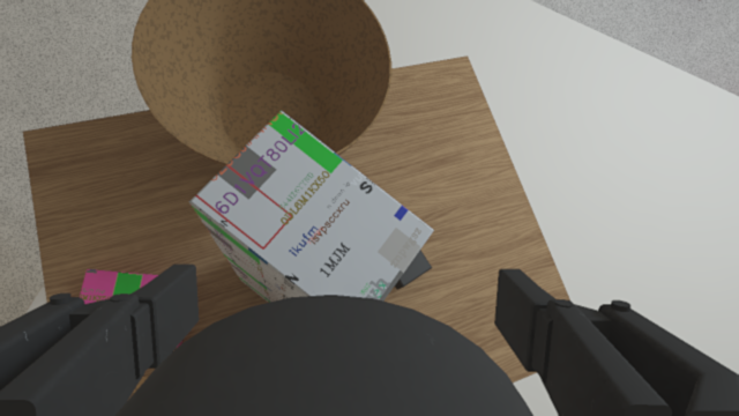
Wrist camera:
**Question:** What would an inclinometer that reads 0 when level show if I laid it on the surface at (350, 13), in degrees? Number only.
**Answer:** 72

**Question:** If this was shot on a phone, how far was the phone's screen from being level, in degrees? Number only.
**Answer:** 20

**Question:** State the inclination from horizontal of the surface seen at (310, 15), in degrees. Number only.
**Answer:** 64

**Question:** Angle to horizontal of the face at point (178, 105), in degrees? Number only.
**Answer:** 62

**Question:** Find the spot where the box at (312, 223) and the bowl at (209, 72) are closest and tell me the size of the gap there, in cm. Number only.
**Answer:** 3

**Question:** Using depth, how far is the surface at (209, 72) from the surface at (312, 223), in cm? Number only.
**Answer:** 32

